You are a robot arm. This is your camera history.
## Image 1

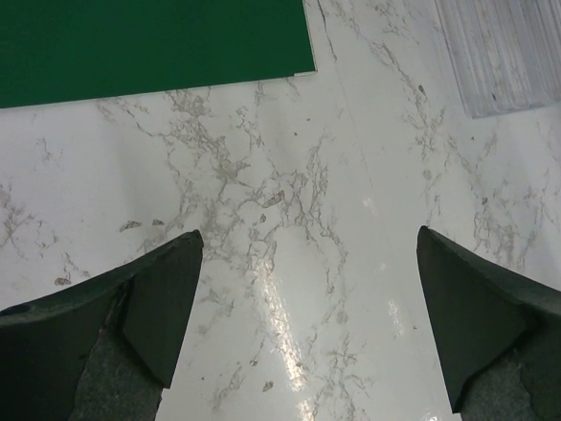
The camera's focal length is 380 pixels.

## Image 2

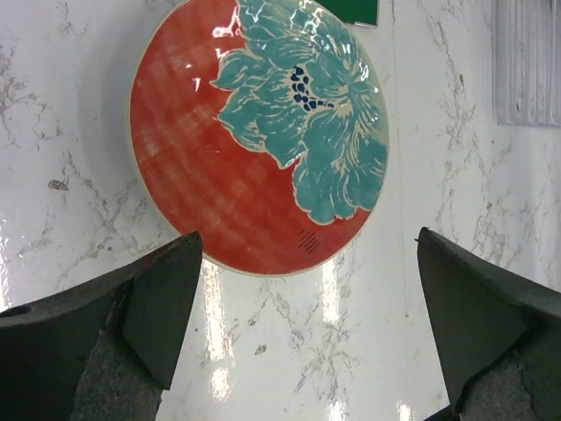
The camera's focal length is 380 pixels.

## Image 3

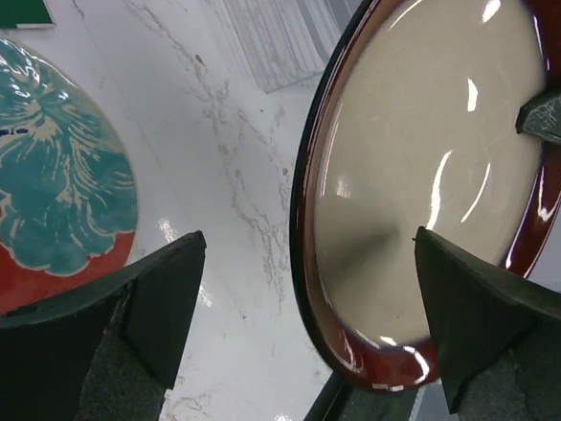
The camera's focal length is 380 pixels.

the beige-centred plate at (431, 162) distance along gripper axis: 3.9 cm
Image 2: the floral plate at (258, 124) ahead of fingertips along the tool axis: 14.3 cm
